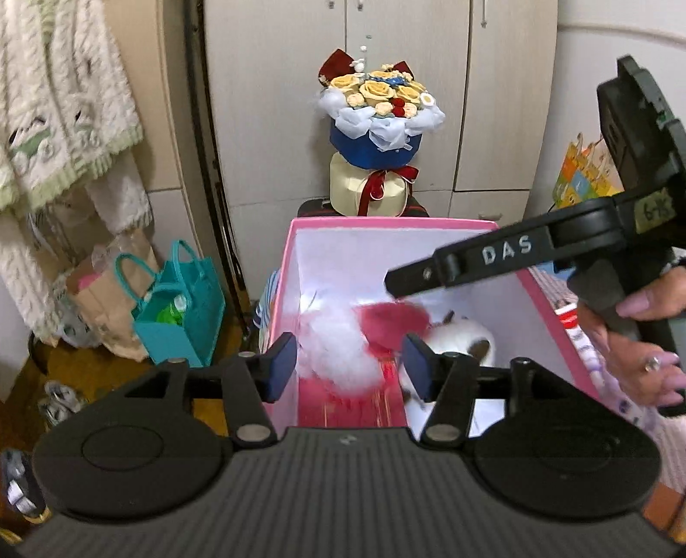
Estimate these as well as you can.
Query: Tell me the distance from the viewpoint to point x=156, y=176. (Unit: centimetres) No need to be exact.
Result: Approximately 88cm.
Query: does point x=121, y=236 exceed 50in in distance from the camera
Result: No.
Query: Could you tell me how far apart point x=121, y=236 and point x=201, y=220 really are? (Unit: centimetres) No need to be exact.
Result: Approximately 30cm.
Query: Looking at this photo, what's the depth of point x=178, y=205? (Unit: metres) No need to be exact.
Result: Approximately 0.96m.
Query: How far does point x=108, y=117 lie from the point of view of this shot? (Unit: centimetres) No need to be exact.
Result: Approximately 59cm.
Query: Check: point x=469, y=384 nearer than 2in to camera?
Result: No.
